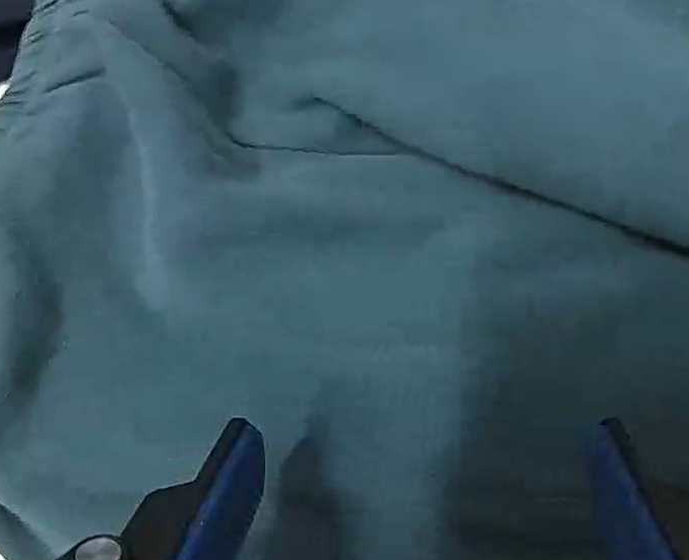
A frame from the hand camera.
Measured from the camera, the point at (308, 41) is sixteen centimetres away.
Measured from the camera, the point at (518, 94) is fourteen centimetres away.
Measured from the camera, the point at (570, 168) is fourteen centimetres away.
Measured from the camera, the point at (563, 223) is fourteen centimetres away.
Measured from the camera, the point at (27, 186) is sixteen centimetres away.
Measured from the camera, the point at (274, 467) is thirteen centimetres away.
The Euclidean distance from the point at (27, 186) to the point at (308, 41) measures nine centimetres.
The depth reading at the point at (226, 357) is fourteen centimetres.
